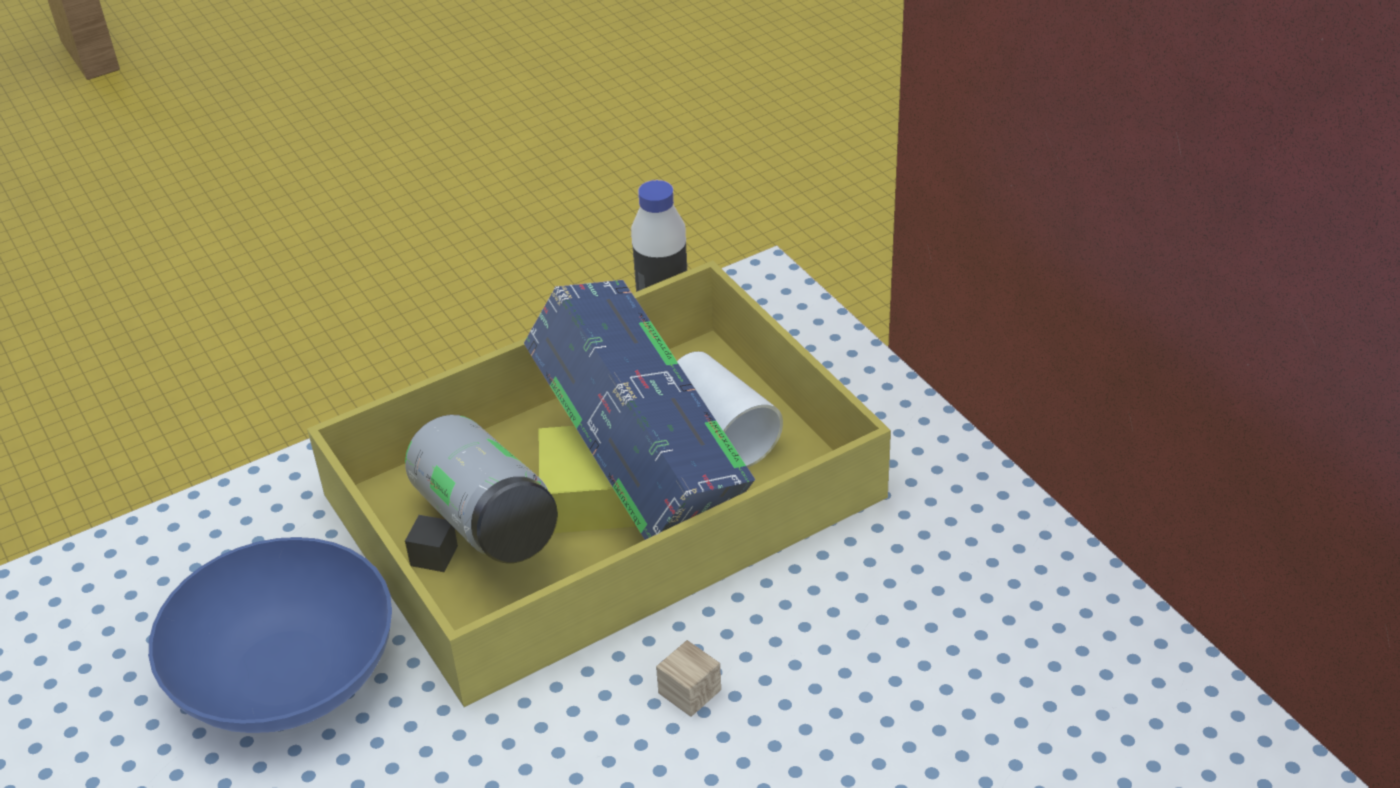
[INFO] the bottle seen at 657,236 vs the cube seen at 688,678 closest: The cube.
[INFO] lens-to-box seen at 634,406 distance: 1.32 m.
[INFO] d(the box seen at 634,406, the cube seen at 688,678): 0.21 m.
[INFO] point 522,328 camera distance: 2.61 m.
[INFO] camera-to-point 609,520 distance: 1.39 m.
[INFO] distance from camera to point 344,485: 1.34 m.
